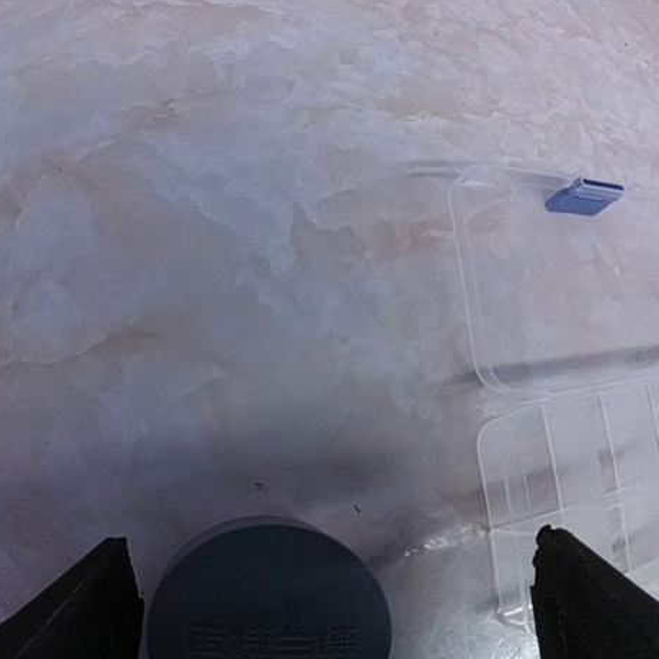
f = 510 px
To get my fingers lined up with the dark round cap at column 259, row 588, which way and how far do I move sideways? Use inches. Left: 0.6 inches
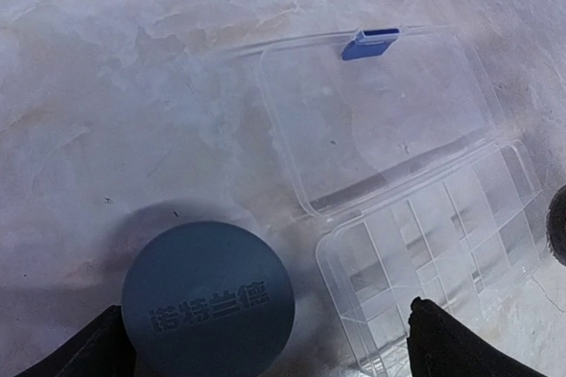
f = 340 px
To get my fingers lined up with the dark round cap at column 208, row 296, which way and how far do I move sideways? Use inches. Left: 0.7 inches
